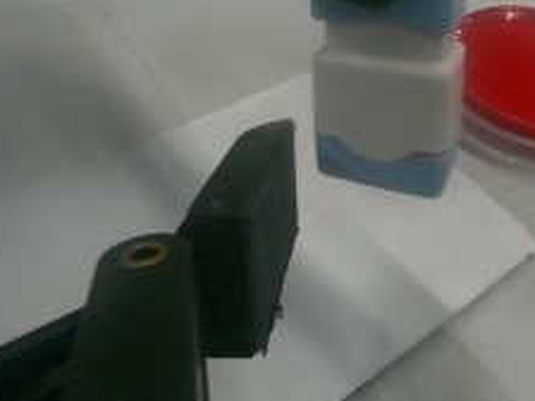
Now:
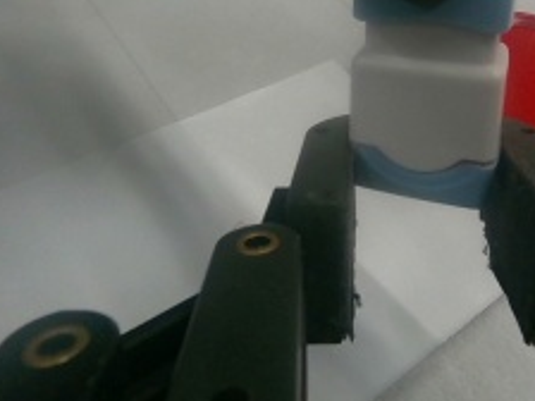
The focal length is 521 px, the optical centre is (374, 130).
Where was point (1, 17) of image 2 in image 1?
[24, 34]
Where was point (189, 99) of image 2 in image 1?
[198, 101]
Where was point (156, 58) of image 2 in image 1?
[167, 65]
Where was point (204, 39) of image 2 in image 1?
[212, 45]
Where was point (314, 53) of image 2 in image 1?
hidden
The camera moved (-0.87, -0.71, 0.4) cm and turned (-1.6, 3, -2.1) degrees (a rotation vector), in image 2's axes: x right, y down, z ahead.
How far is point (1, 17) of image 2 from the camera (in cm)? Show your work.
Same point in image 1: (24, 34)
Lens distortion: small
Corrected for the turn = (24, 34) rotated by (1.6, -3, 2.1) degrees = (-15, 1)
Parallax in x = -15 - 1 = -16 px
Pixels from centre = -15 - 374 = -389 px
Depth = (focal length · move right - pixels from centre · move ahead) / parallax = (521 · (-0.87) - (-389) · 0.4) / (-16) = (-453.27 - (-155.6)) / (-16) = -297.67 / (-16) = 18.6 cm
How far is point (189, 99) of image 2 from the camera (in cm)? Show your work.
Same point in image 1: (198, 101)
Lens distortion: small
Corrected for the turn = (198, 101) rotated by (1.6, -3, 2.1) degrees = (168, 79)
Parallax in x = 168 - 189 = -21 px
Pixels from centre = 168 - 374 = -206 px
Depth = (focal length · move right - pixels from centre · move ahead) / parallax = (521 · (-0.87) - (-206) · 0.4) / (-21) = (-453.27 - (-82.4)) / (-21) = -370.87 / (-21) = 17.7 cm
